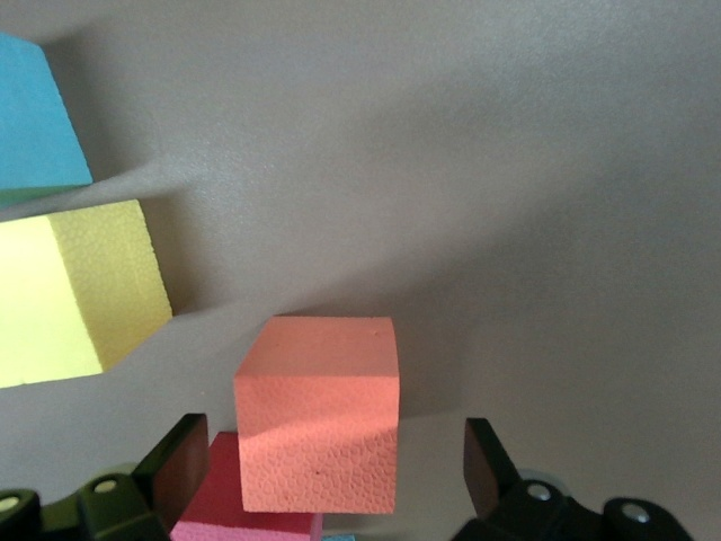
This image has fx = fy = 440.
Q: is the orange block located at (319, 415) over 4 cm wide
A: Yes.
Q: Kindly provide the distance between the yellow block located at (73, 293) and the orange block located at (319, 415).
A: 9.6 cm.
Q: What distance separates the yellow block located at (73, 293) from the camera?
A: 15.1 cm.
